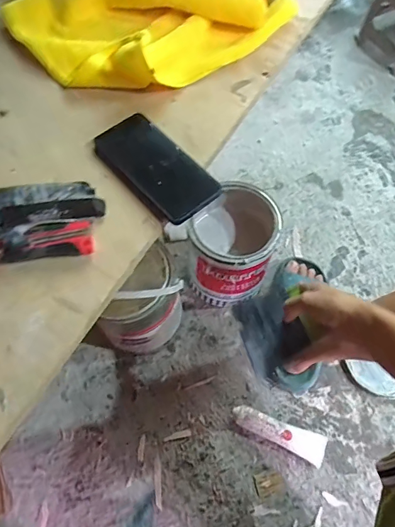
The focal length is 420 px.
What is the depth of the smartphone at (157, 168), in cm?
51.5
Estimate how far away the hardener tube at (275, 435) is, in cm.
74.1
